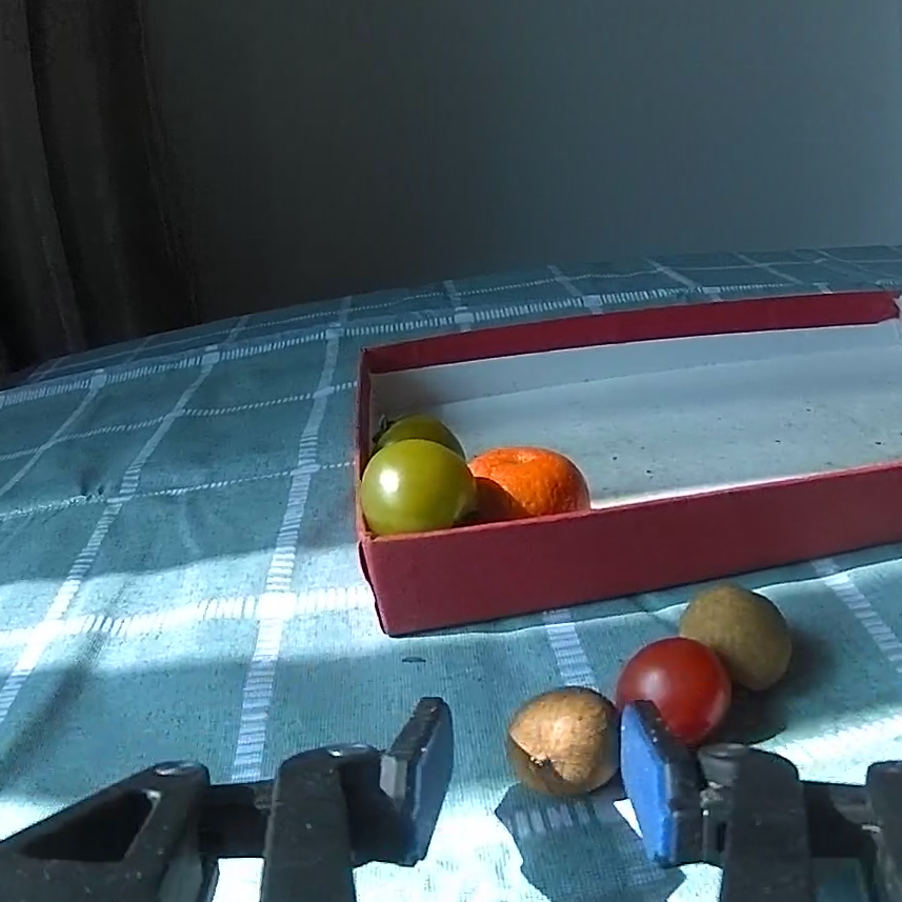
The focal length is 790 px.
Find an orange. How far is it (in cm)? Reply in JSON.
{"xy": [520, 481], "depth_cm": 23.7}
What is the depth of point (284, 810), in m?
0.082
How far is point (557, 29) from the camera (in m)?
1.005
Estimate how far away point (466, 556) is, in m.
0.217
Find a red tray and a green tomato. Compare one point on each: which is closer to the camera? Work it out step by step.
Red tray: pixel (760, 434), depth: about 33.0 cm
Green tomato: pixel (415, 486), depth: about 21.6 cm
Comparison: 21.6 < 33.0
Closer: green tomato
